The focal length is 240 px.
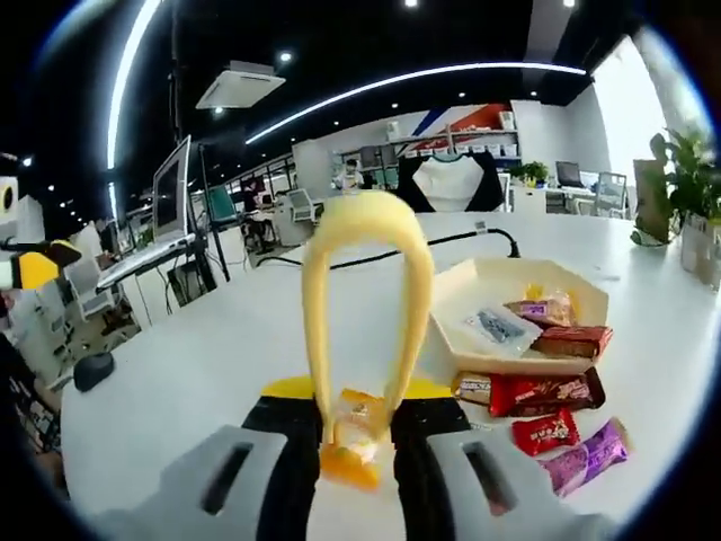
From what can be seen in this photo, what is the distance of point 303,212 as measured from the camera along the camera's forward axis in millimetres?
3558

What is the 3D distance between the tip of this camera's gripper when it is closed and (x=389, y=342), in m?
0.09

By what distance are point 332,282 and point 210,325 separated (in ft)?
0.68

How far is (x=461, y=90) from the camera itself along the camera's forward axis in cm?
331.5

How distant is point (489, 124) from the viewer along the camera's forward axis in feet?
11.37

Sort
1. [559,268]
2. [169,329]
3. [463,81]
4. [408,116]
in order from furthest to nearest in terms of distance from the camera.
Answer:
[408,116], [463,81], [169,329], [559,268]

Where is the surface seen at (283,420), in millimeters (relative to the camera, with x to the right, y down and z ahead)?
(-24, 49, 63)

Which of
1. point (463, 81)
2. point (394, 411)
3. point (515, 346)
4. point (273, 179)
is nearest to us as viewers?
point (394, 411)

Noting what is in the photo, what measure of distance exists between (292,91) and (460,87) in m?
3.07

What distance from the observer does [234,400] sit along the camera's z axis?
6.31 inches

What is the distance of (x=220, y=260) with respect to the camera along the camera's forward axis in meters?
1.52

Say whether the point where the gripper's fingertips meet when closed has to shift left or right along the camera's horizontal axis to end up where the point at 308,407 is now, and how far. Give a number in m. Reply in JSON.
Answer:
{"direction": "left", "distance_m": 0.029}

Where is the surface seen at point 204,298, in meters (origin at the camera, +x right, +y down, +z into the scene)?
(-0.305, 0.058, 0.402)

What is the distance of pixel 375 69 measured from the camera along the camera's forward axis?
8.740ft

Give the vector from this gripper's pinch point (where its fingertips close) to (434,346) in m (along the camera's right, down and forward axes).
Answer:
(0.058, 0.014, 0.070)

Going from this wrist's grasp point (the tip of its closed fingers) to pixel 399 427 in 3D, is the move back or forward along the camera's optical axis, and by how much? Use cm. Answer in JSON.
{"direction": "back", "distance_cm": 5.6}

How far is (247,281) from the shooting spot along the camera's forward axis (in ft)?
1.50

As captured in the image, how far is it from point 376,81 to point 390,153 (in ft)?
4.18

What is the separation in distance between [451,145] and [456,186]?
12.592 ft

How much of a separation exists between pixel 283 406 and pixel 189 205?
69.7 cm

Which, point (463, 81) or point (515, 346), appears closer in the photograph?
point (515, 346)

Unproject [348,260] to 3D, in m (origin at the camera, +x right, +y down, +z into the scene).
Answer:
(-0.017, -0.017, 0.475)

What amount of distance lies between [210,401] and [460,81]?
493.6 cm

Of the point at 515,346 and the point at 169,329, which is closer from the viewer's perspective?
the point at 515,346

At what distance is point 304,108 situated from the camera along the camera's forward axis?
3.45m

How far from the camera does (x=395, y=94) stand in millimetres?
3735

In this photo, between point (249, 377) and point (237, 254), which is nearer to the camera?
point (249, 377)
